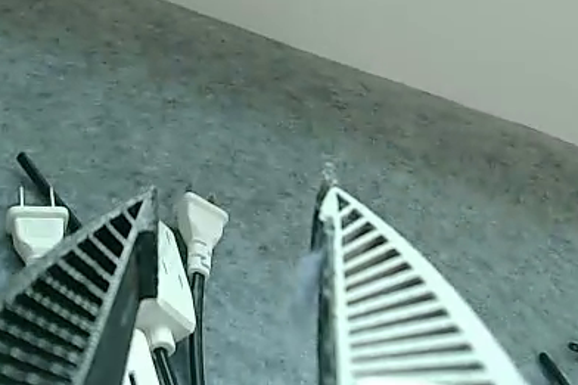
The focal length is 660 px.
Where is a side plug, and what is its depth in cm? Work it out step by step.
Position in the image: (37, 230)
Opposite edges: (20, 256), (43, 207)
Apparent size = √((43 - 20)² + (256 - 207)²) = 54 px
Actual size ≈ 2.0 cm
Distance from the camera = focal length · actual size / apparent size = 660 · 2.0 / 54 = 24.4 cm
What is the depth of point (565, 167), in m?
0.427
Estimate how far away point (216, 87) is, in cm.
38.4
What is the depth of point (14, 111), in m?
0.315
